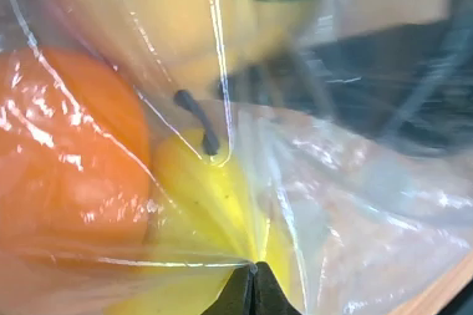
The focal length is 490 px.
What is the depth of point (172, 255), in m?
0.187
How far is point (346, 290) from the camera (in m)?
0.275
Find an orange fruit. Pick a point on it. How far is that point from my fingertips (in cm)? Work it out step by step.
Where the fingertips would meet: pixel (252, 274), depth ~ 14.9 cm
Orange fruit: pixel (32, 153), depth ~ 17.9 cm
Ahead = object depth - fingertip depth = 17.9 - 14.9 = 3.0 cm
Right of the fingertips ~ -8.1 cm
Down from the fingertips ~ -4.0 cm
Total distance = sqrt(ahead**2 + right**2 + down**2) = sqrt(3.0**2 + (-8.1)**2 + (-4.0)**2) = 9.5 cm
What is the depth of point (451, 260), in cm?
32.5
